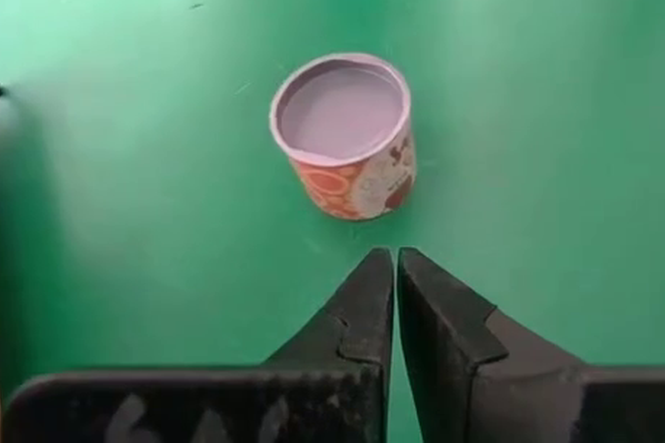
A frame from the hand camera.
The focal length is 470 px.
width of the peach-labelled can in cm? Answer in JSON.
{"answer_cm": 5.8}
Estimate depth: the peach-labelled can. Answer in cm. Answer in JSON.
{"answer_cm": 22.0}
